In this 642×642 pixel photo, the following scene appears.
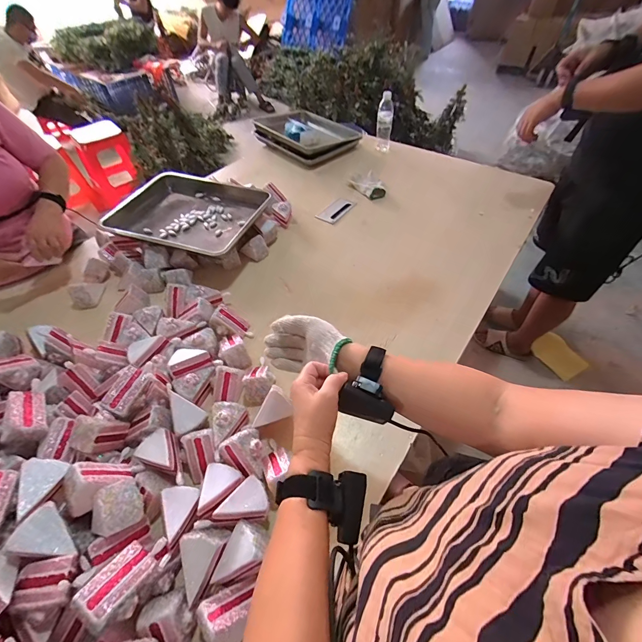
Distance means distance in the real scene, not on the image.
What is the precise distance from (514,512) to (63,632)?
0.65 meters

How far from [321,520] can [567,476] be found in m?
0.21

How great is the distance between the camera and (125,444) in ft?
2.05

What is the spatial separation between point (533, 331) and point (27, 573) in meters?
1.87

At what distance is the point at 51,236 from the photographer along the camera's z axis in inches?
33.21

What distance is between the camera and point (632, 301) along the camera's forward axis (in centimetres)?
177.4

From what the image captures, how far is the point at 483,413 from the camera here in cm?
35.8

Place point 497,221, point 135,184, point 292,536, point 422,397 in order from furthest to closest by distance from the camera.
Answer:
point 135,184 > point 497,221 > point 422,397 > point 292,536

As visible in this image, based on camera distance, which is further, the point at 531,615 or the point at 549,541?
the point at 549,541

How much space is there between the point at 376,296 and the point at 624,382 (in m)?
1.47

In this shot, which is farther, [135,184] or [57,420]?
[135,184]

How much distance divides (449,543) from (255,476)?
0.41m

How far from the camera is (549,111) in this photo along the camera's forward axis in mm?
941

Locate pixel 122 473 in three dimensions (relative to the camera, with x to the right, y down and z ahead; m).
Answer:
(-0.333, 0.256, 0.532)

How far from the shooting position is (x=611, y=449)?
217 mm

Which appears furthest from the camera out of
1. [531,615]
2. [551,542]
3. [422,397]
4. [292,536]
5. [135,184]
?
[135,184]

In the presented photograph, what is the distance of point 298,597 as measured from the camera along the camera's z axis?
0.25 metres

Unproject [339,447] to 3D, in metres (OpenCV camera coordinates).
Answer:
(0.036, 0.252, 0.634)

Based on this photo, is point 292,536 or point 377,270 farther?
point 377,270

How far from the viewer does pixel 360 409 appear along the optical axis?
1.304 ft

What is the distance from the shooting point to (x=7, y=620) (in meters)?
0.40

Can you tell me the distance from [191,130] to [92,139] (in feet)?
2.15

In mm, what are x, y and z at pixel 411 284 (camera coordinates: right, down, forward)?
(300, -122, 1060)
